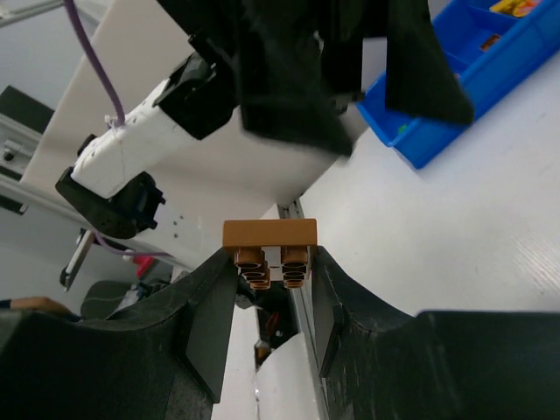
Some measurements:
Which one is closer up, the surface at 381,177 or the surface at 279,244?
A: the surface at 381,177
B: the surface at 279,244
B
How far is it from the surface at 522,122 over to the orange lego at 269,232?
A: 52.3 cm
B: 31.0 cm
C: 18.4 cm
D: 10.9 cm
A
is the orange lego at 269,232 further away than 18 cm from cam
A: No
B: Yes
A
Let me know the depth of the surface at 517,24.
A: 27.6 cm
B: 78.3 cm
C: 46.5 cm
D: 131.9 cm
C
How far is the surface at 481,126 from where the picture was taken?
A: 53.8 cm
B: 25.8 cm
A
Let me know the depth of the surface at 93,143.
A: 42.5 cm
B: 22.0 cm
A
